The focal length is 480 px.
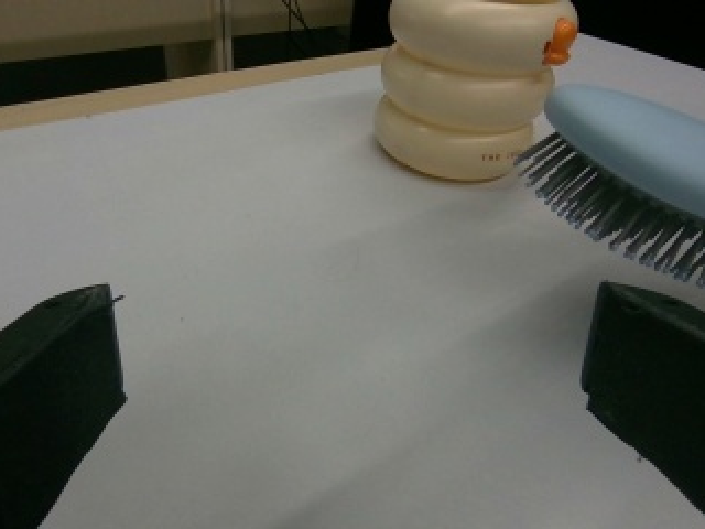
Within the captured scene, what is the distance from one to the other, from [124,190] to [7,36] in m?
1.455

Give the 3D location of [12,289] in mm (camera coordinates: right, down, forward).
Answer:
(-146, 11, 193)

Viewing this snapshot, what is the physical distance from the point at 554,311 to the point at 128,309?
0.190 meters

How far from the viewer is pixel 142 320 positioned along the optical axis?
0.192 meters

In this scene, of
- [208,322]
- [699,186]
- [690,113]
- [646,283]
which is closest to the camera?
[699,186]

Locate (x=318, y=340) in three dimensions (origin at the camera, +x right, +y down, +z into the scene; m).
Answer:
(-0.014, 0.031, 0.197)

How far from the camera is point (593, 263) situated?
0.259 metres

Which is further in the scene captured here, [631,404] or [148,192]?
[148,192]

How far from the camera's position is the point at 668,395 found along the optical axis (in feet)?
0.249

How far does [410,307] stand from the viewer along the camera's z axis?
0.718 feet

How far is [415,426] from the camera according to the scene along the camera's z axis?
6.83 inches

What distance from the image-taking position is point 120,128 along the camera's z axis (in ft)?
1.025

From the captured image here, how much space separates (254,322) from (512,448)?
0.356 ft

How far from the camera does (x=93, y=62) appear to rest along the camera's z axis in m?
1.797

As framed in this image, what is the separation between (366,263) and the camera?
0.238m

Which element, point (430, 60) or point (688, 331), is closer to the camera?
point (688, 331)

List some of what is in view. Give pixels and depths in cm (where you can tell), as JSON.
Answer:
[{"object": "hairbrush", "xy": [673, 166]}, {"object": "pot", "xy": [474, 89], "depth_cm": 26.8}]

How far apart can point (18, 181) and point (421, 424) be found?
0.247 meters
